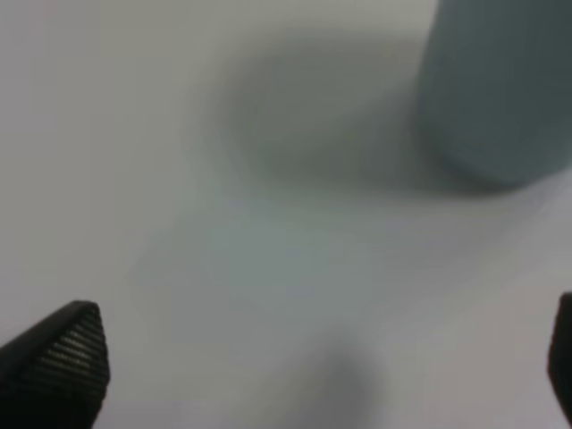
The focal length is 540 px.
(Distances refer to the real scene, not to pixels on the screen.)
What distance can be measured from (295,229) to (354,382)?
0.06 metres

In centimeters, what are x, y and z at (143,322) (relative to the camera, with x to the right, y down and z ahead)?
(-4.7, 3.6, 18.0)

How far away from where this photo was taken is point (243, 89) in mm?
221

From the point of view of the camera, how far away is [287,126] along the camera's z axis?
212 mm

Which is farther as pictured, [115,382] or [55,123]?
[55,123]

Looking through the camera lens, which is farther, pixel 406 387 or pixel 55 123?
pixel 55 123

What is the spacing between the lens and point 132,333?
0.18 m

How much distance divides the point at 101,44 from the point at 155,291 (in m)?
0.12

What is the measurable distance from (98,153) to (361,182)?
10.1 cm

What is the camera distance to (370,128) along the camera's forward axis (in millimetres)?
211

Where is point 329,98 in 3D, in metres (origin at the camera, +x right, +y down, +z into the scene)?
(0.018, -0.045, 0.217)

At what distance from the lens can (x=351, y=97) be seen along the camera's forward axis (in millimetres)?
217

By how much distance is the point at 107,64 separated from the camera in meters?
0.23

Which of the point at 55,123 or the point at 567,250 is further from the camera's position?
the point at 55,123

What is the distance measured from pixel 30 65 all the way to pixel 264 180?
11.6cm

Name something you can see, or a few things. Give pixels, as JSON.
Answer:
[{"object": "teal cup wall", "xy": [500, 89]}]

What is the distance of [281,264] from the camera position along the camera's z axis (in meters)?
0.19

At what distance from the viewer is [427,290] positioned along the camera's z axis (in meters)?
0.18
